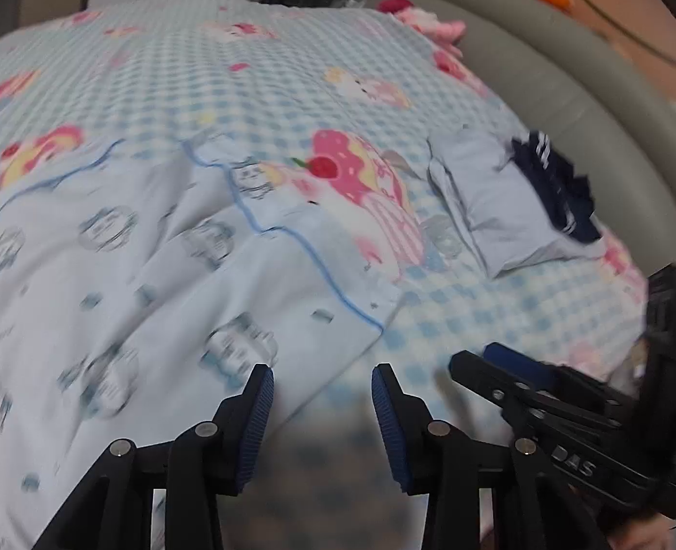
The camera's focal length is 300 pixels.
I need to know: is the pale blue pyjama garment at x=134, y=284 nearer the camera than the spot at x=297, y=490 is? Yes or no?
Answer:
No
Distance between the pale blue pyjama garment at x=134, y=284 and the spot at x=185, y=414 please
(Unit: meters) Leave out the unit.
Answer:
0.082
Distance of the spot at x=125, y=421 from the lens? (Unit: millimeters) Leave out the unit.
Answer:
109
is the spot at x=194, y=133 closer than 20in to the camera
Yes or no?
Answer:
Yes
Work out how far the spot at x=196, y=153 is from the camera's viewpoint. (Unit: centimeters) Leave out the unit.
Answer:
22.8
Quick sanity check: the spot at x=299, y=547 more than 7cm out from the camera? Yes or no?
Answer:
Yes
